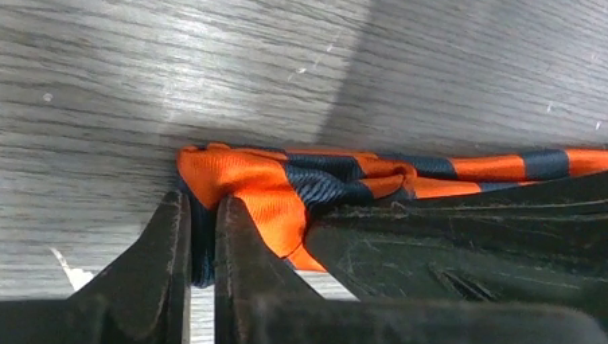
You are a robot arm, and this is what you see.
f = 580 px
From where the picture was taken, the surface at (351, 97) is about 16.5 cm away.
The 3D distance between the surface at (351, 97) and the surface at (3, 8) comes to 9.4 cm.
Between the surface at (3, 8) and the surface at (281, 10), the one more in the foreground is the surface at (3, 8).
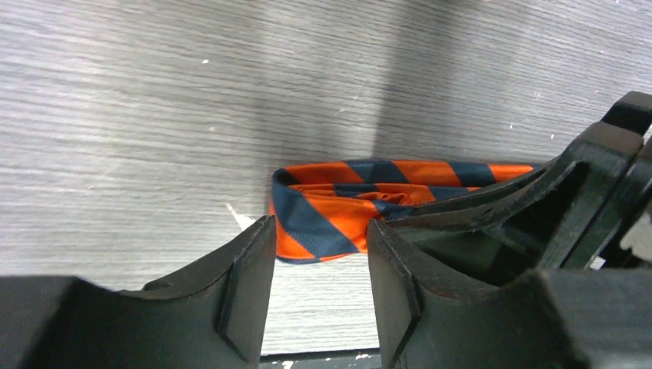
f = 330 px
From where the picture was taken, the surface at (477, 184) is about 19.9 cm away.
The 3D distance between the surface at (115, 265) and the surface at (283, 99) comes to 12.2 cm.
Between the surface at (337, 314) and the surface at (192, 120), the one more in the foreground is the surface at (192, 120).
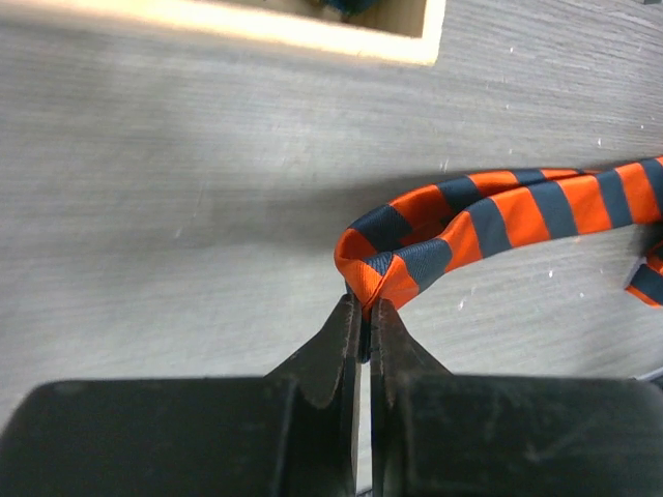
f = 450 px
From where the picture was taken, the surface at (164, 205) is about 16.1 cm away.
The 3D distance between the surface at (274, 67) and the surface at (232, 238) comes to 6.4 cm.
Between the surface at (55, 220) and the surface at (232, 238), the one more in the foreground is the surface at (55, 220).
